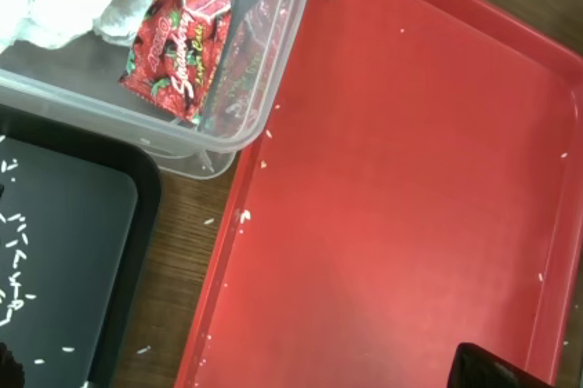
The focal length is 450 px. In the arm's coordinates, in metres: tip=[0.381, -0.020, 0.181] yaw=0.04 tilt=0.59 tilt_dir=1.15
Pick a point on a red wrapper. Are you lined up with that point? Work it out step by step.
Red wrapper: at (184, 28)
Going straight down, the gripper lands at: (146, 281)
Offset right in the image ~ 0.016 m
Offset up in the image ~ 0.154 m
Image right, in the arm's axes = (cos(yaw), sin(yaw)) = (cos(0.04), sin(0.04)) = (0.999, 0.040)
Image up, in the arm's axes = (-sin(yaw), cos(yaw)) = (-0.040, 0.999)
Move = offset right * image right + offset up * image up = 0.016 * (0.999, 0.040) + 0.154 * (-0.040, 0.999) = (0.010, 0.154) m
Target = tip + move = (0.381, -0.020) + (0.010, 0.154) = (0.391, 0.134) m
Distance to move = sqrt(0.010**2 + 0.154**2) = 0.154 m
Lined up (within 0.02 m)? 0.154 >= 0.02, so no
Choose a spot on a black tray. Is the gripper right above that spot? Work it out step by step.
Black tray: at (86, 191)
Going straight down, the gripper lands at: (146, 281)
Offset right in the image ~ -0.038 m
Offset up in the image ~ 0.055 m
Image right, in the arm's axes = (cos(yaw), sin(yaw)) = (cos(0.04), sin(0.04)) = (0.999, 0.040)
Image up, in the arm's axes = (-sin(yaw), cos(yaw)) = (-0.040, 0.999)
Move = offset right * image right + offset up * image up = -0.038 * (0.999, 0.040) + 0.055 * (-0.040, 0.999) = (-0.040, 0.053) m
Target = tip + move = (0.381, -0.020) + (-0.040, 0.053) = (0.341, 0.033) m
Distance to move = sqrt((-0.040)**2 + 0.053**2) = 0.066 m
Lined up (within 0.02 m)? 0.066 >= 0.02, so no
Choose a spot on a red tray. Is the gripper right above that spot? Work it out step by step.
Red tray: at (398, 256)
Going straight down, the gripper lands at: (146, 281)
Offset right in the image ~ 0.182 m
Offset up in the image ~ 0.016 m
Image right, in the arm's axes = (cos(yaw), sin(yaw)) = (cos(0.04), sin(0.04)) = (0.999, 0.040)
Image up, in the arm's axes = (-sin(yaw), cos(yaw)) = (-0.040, 0.999)
Move = offset right * image right + offset up * image up = 0.182 * (0.999, 0.040) + 0.016 * (-0.040, 0.999) = (0.181, 0.023) m
Target = tip + move = (0.381, -0.020) + (0.181, 0.023) = (0.562, 0.003) m
Distance to move = sqrt(0.181**2 + 0.023**2) = 0.182 m
Lined up (within 0.02 m)? 0.182 >= 0.02, so no
